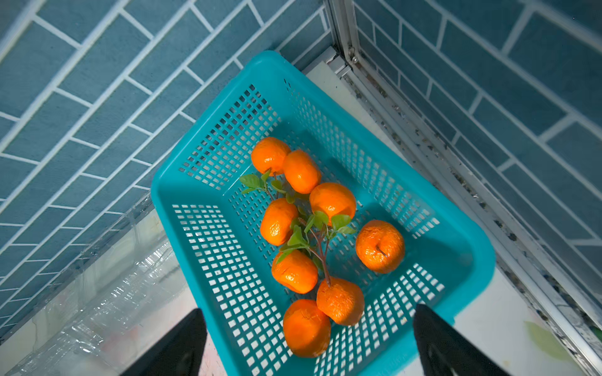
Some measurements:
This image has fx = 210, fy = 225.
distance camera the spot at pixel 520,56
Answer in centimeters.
16.4
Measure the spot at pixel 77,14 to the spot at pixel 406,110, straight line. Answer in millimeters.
440
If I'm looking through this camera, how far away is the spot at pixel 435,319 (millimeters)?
81
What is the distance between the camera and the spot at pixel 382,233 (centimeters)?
25.2
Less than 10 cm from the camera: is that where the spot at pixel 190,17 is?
no
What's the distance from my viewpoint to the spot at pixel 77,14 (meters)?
0.225
